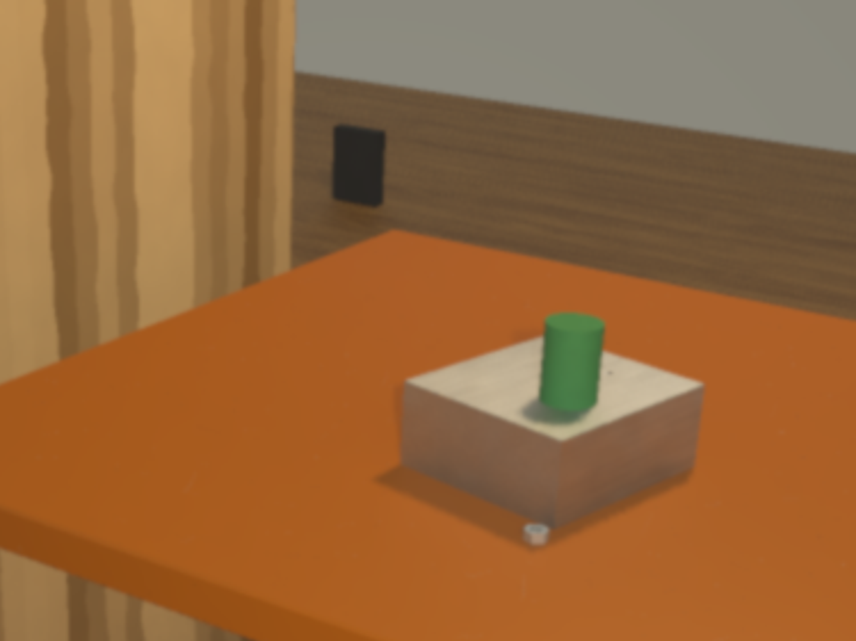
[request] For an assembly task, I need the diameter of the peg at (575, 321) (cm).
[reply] 3.6 centimetres
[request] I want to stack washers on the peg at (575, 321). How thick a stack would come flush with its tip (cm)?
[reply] 5.0 centimetres
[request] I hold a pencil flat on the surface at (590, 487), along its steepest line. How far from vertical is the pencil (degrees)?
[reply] 0 deg
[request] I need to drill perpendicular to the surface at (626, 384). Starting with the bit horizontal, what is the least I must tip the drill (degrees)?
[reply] 90 deg
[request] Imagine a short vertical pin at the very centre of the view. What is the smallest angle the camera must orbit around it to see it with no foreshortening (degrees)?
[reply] 18 deg
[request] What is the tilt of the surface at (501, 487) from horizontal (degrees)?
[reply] 90 deg
